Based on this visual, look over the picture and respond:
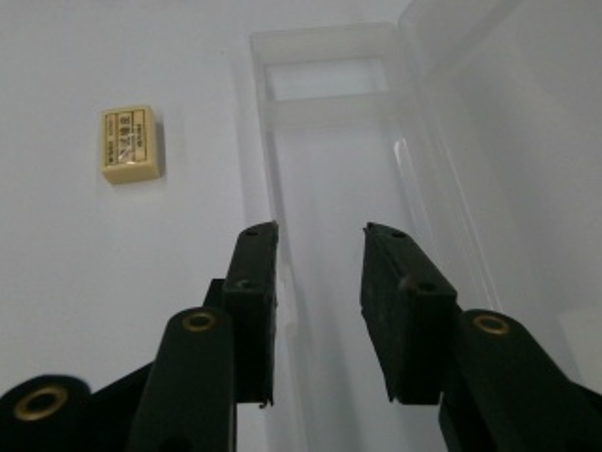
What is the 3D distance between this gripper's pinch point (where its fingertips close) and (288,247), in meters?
0.060

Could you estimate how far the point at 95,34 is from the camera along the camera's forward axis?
0.214m

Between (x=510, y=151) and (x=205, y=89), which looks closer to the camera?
(x=510, y=151)

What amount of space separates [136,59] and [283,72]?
0.253 ft

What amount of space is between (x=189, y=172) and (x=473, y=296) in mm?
133

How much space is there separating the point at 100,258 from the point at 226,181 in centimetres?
6.3

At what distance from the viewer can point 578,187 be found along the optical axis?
0.143 m

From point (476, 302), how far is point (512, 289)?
0.054ft

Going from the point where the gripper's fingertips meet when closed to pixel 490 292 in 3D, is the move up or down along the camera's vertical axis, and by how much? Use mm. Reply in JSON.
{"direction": "down", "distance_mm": 21}

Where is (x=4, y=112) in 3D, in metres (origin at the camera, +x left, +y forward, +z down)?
(0.145, 0.192, -0.056)

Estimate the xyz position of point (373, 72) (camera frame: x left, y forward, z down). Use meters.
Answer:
(-0.037, 0.213, -0.079)

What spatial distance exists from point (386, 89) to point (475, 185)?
0.065 meters

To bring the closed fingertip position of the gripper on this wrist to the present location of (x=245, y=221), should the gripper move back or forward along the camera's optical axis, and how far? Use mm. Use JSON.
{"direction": "forward", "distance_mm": 64}

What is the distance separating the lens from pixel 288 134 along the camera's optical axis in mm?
195

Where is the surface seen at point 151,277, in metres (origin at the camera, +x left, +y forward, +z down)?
(0.061, 0.164, 0.021)

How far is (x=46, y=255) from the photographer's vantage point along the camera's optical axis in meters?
0.166

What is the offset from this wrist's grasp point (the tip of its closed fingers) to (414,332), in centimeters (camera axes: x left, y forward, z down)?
(-1.7, -4.1, 1.2)

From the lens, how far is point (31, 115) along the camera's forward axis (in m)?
0.192

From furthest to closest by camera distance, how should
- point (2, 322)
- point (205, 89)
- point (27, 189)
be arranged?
point (205, 89) > point (27, 189) > point (2, 322)

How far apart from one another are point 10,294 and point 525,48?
0.217m

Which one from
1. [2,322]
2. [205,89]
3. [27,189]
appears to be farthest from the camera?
[205,89]

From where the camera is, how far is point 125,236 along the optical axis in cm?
17.1

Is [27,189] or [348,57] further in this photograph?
[348,57]

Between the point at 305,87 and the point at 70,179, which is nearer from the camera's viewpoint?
the point at 70,179

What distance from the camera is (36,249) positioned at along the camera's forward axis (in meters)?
0.166

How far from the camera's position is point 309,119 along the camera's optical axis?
19.9 centimetres

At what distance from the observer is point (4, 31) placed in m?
0.212
